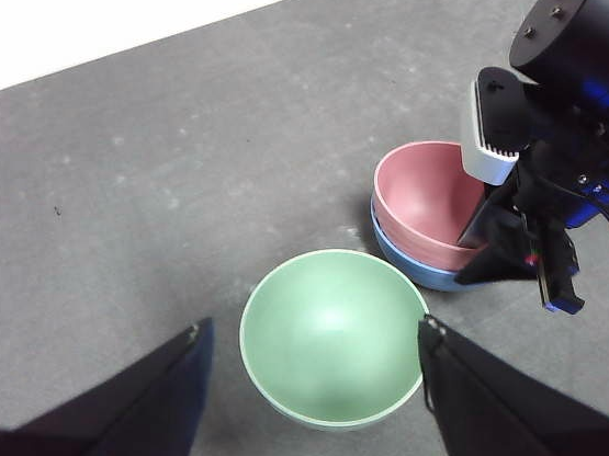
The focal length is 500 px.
Question: Tell me which of the green bowl at 330,338 and the spot at pixel 289,395 sits nearer to the lens.
Answer: spot at pixel 289,395

Question: The spot at pixel 203,448 closer than 20 cm to the lens? Write 1 for yes and 0 for no.
Answer: 0

Question: Would you say the spot at pixel 284,219 lies more than 130 cm from where the camera is? Write 1 for yes and 0 for no.
Answer: 0

Question: Identify the one closer to the camera: the spot at pixel 548,447 or the spot at pixel 402,228.
Answer: spot at pixel 548,447

